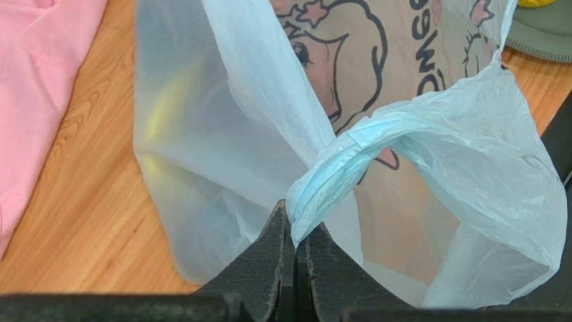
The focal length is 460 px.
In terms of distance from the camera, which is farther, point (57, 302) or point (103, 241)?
point (103, 241)

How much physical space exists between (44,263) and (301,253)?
16.43 inches

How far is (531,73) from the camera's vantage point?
40.2cm

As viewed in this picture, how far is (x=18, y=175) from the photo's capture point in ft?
1.499

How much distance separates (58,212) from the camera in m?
0.453

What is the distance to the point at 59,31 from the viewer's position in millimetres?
484

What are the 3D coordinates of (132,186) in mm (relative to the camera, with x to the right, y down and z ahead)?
(-148, 25, 445)

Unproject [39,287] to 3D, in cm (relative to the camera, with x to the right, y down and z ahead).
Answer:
(-23.3, 11.9, 43.6)

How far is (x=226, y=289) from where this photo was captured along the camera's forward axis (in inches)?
3.25

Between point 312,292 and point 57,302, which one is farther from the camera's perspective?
point 312,292

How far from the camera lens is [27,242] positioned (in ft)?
1.479

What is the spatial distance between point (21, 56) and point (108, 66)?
0.084 m

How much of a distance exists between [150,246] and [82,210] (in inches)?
3.22

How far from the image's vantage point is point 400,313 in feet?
0.113

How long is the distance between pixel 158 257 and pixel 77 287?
8.3 centimetres

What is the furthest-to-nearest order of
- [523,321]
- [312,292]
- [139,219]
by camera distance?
[139,219]
[312,292]
[523,321]

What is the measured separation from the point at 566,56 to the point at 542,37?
0.088 feet

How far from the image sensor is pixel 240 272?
0.301 feet

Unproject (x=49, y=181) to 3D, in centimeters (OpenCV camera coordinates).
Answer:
(-23.7, 2.0, 46.4)

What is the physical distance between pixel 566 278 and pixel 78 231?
1.411ft

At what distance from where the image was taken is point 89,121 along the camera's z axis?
0.473 meters

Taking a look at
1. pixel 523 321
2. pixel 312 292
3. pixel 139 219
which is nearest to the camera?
pixel 523 321
